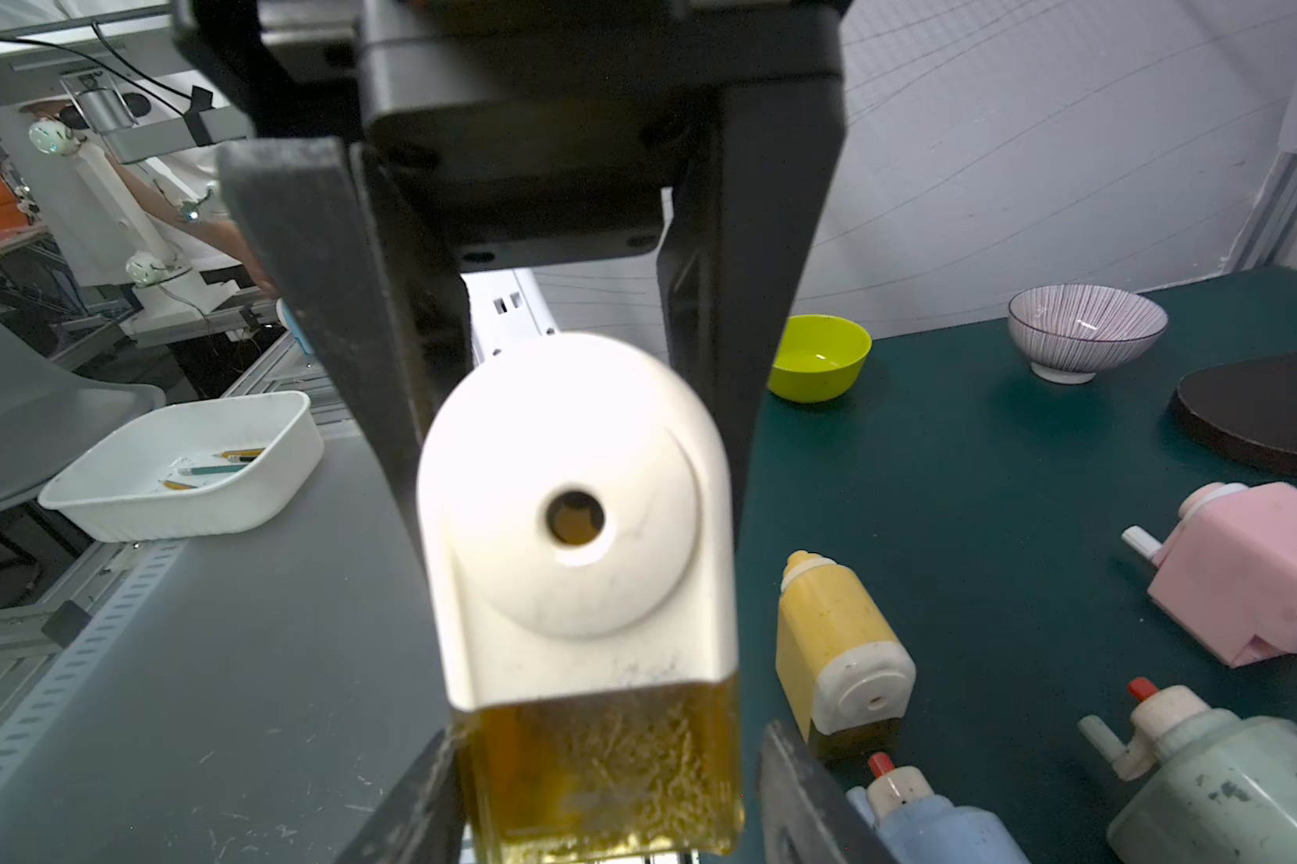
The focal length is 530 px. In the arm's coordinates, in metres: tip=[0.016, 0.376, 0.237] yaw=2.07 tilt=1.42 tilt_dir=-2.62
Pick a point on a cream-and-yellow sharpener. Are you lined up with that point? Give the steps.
Cream-and-yellow sharpener: at (574, 511)
Where the gripper would land if lowered vertically: (610, 756)
Error right in the image: about 0.002 m
Error up in the image: about 0.007 m
Image right, in the arm's axes = (cos(yaw), sin(yaw)) = (cos(2.07), sin(2.07)) = (-0.479, 0.878)
Image up, in the arm's axes = (-sin(yaw), cos(yaw)) = (-0.878, -0.479)
Move = error right * image right + error up * image up = 0.002 * (-0.479, 0.878) + 0.007 * (-0.878, -0.479) = (-0.007, -0.002) m
Goal = tip + move = (0.016, 0.376) + (-0.007, -0.002) = (0.009, 0.374) m
Distance to move = sqrt((-0.007)^2 + (-0.002)^2) = 0.007 m
Lined up (within 0.02 m)? 0.007 < 0.02, so yes
